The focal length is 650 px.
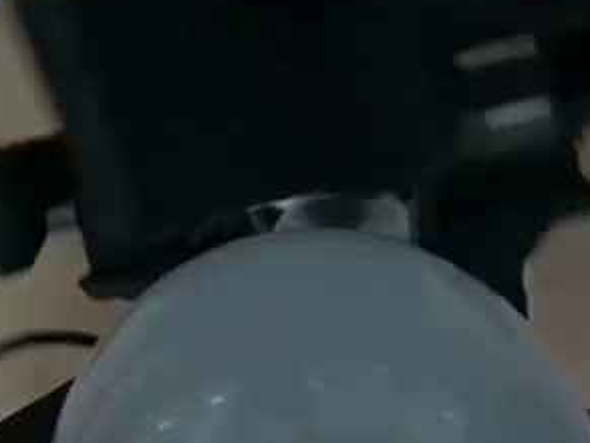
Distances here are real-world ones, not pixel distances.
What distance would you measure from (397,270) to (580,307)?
15.3 cm

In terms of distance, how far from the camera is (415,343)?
0.068 meters

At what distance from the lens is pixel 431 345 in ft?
0.224

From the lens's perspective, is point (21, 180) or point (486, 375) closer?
point (486, 375)

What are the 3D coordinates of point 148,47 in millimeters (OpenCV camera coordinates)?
(-17, -20, 77)

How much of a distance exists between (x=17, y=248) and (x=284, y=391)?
0.288 ft

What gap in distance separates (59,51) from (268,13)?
2.5 centimetres

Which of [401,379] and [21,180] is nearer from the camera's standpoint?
[401,379]

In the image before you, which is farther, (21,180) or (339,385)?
(21,180)

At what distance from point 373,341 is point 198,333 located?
1.8cm

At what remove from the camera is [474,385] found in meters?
0.068

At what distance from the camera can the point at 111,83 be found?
7.8 centimetres

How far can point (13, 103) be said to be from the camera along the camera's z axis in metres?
0.208

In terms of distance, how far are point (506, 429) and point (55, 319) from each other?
17.7cm

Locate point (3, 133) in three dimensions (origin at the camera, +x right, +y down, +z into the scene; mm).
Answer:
(-96, -29, 209)

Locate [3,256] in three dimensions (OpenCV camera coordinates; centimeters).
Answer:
(-6.0, 0.7, 12.9)

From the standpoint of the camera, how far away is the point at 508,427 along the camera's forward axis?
0.222ft

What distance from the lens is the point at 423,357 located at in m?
0.067

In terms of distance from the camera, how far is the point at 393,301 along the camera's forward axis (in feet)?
0.230

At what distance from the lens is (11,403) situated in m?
0.214

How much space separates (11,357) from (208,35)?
0.176 meters
